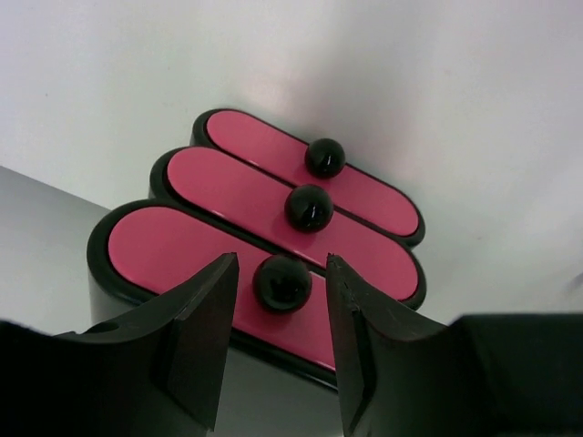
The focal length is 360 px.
Nearer to camera: the small black ball @ <324, 158>, or the glossy black ball @ <282, 279>?
A: the glossy black ball
B: the small black ball
A: the glossy black ball
Tell me if the small black ball @ <324, 158> is wider than 7 cm.
A: No
B: Yes
A: No
What would you say the width of the glossy black ball @ <282, 279> is?
A: 5.7 cm
B: 2.9 cm
B: 2.9 cm
